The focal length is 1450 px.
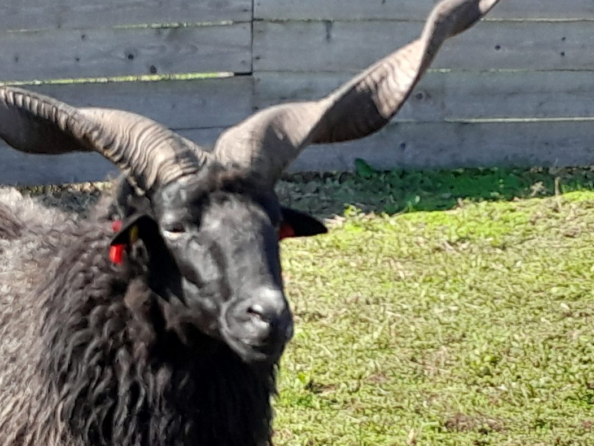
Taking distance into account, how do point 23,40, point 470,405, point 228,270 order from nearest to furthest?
point 228,270, point 470,405, point 23,40

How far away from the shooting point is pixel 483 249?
281 inches

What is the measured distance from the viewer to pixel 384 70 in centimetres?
379

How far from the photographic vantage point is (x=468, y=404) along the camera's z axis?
5691 mm

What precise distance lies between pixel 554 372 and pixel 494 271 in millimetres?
1013

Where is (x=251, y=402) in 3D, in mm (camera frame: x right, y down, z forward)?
(-113, 442, 3582)

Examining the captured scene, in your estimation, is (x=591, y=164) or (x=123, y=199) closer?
(x=123, y=199)

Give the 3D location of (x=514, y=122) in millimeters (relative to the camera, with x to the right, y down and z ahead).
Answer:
(1220, -563, 8187)

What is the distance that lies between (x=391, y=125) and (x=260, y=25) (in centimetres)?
93

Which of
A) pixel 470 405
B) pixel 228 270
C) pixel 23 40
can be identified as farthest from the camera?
pixel 23 40

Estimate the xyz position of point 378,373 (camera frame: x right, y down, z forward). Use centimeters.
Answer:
(33, 61, 590)

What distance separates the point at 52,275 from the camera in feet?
12.1

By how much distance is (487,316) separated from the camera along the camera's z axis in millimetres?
6417

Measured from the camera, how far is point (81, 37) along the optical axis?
24.4ft

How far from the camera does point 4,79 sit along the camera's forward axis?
735cm

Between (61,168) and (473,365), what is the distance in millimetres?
2631

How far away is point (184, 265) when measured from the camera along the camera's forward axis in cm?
333

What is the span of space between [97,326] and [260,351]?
0.55 meters

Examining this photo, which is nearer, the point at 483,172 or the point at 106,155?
the point at 106,155

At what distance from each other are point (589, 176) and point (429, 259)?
1660 mm

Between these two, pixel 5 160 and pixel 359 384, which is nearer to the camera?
pixel 359 384

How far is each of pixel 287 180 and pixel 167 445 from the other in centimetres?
458

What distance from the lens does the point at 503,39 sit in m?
8.01
